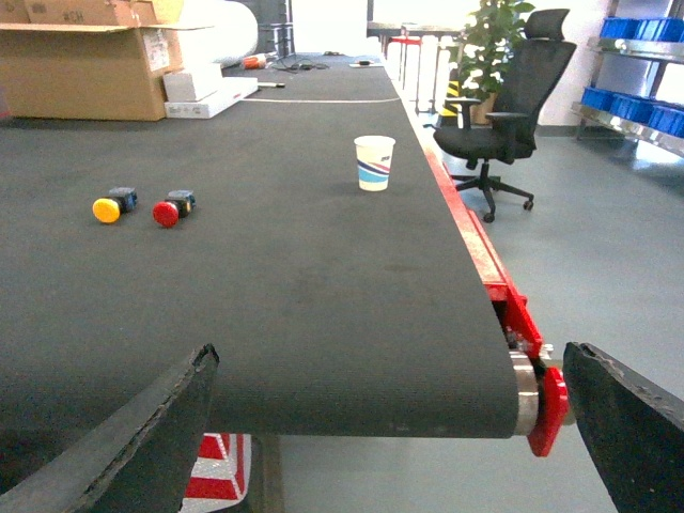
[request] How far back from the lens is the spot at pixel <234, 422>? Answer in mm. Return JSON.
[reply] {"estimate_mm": 417}
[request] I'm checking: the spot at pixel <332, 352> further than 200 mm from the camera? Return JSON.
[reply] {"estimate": true}
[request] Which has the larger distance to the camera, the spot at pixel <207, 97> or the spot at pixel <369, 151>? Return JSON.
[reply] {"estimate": "spot at pixel <207, 97>"}
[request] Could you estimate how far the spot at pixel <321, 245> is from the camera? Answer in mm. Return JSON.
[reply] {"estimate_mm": 626}
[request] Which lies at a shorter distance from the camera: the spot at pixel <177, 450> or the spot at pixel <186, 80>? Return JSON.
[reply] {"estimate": "spot at pixel <177, 450>"}
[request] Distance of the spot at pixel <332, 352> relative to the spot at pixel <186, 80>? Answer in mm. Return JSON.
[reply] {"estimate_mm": 1141}
